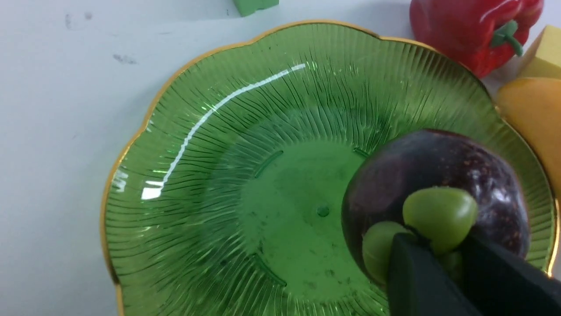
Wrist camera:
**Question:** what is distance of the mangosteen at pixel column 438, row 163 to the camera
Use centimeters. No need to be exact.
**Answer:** Roughly 12 centimeters from the viewpoint.

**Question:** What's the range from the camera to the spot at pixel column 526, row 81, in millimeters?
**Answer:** Depth: 243 millimeters.

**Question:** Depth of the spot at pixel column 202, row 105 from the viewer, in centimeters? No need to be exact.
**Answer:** Close to 27 centimeters.

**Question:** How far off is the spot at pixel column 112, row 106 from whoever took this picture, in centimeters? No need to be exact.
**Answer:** It's roughly 31 centimeters from the lens.

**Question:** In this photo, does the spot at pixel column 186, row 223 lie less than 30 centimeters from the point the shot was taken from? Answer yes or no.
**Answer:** yes

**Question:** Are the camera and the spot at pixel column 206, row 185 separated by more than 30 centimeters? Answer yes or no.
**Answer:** no

